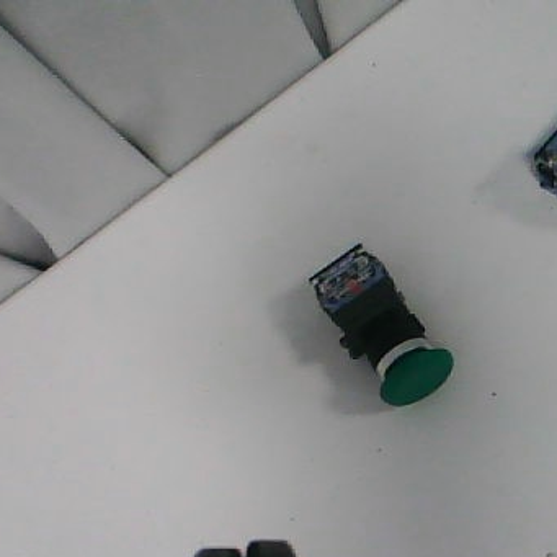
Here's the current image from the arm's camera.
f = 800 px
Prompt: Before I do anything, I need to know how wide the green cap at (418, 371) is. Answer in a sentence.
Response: I'd put it at 3.7 cm.

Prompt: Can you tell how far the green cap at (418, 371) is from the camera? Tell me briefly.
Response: Roughly 37.1 cm.

